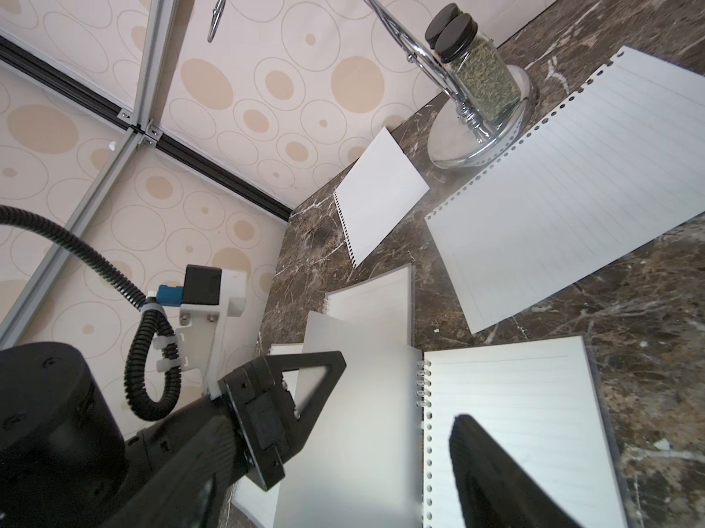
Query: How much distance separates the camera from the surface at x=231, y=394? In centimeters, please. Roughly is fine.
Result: Close to 18 centimeters.
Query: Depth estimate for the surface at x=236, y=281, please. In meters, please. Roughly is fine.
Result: Somewhere near 0.22 meters.
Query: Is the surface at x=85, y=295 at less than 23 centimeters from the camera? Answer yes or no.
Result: No.
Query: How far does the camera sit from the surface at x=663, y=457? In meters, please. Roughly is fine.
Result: 0.19 meters, roughly.
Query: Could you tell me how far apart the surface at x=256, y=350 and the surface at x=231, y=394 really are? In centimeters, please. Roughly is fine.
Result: 56 centimeters or so.
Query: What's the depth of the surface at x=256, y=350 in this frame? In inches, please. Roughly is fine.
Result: Looks like 28 inches.
